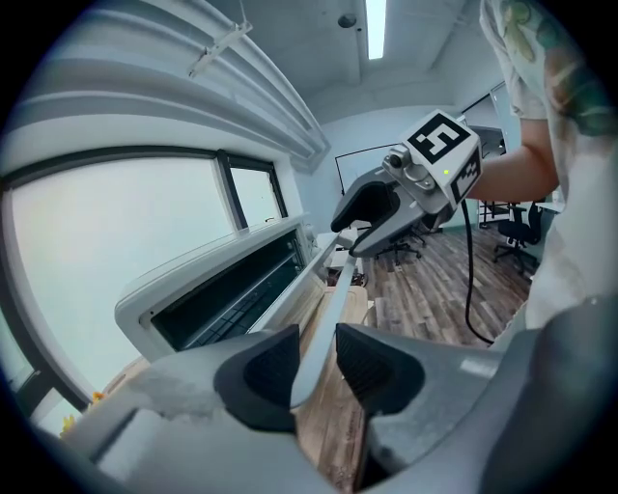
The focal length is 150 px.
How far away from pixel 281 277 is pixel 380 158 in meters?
2.50

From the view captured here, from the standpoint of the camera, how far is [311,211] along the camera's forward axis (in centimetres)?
236.3

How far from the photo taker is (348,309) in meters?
0.38

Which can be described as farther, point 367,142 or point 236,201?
point 367,142

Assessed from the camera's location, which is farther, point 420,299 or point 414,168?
point 420,299

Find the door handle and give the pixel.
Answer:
(337, 305)

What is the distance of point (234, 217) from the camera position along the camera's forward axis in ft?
4.19

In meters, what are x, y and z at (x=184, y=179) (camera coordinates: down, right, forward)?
(-0.552, -0.991, 0.857)

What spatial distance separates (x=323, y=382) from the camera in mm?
214

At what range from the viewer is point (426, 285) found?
129.2 cm

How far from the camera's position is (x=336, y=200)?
2.57 m

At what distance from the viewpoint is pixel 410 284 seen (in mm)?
1384

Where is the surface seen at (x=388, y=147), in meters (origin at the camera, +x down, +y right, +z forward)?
(-1.654, 1.222, 1.880)

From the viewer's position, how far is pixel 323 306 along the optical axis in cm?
41.8

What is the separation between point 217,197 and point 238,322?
122.8 cm

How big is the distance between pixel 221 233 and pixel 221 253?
1.24 meters

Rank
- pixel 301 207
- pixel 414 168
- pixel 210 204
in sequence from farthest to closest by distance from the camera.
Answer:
pixel 301 207, pixel 210 204, pixel 414 168

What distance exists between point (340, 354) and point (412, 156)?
0.20 m
